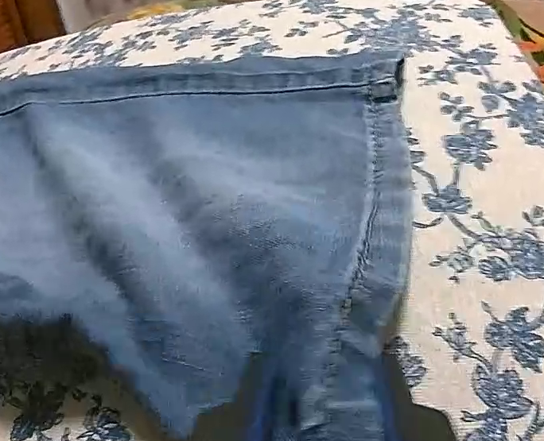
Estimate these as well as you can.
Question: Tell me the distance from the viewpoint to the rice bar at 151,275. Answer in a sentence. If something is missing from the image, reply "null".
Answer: null

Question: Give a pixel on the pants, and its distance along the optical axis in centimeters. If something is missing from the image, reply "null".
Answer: 168,212, 19.2 cm

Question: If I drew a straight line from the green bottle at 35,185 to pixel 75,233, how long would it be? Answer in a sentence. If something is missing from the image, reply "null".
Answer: null

